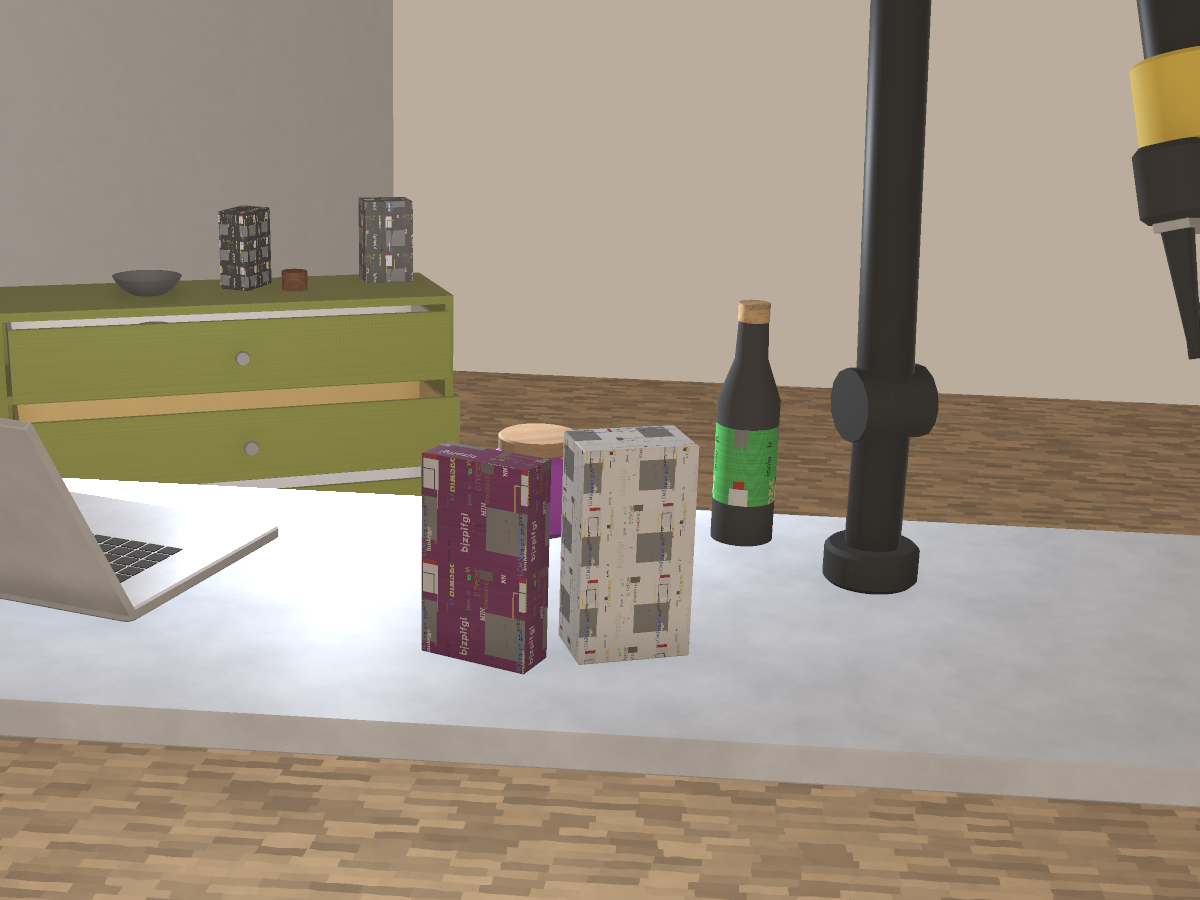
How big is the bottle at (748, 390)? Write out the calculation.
Physical size ≈ 23.5 cm
Endpoints: (740, 545), (754, 300)
Size in the image = √((754 - 740)² + (545 - 300)²) = 245 px
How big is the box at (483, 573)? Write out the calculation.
Physical size ≈ 17.0 cm
Endpoints: (481, 664), (487, 448)
Size in the image = √((487 - 481)² + (664 - 448)²) = 216 px
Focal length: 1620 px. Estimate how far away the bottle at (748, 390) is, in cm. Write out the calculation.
Distance from the camera = focal length × physical size / size in the image = 1620 × 23.5 / 245 = 155.4 cm
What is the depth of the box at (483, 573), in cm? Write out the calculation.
Distance from the camera = focal length × physical size / size in the image = 1620 × 17.0 / 216 = 127.5 cm
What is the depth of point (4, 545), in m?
1.30
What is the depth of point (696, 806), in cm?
288.6
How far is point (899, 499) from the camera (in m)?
1.44
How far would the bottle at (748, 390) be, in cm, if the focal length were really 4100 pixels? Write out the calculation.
Distance from the camera = focal length × physical size / size in the image = 4100 × 23.5 / 245 = 393.3 cm
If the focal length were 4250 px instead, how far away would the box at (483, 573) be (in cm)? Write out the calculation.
Distance from the camera = focal length × physical size / size in the image = 4250 × 17.0 / 216 = 334.5 cm
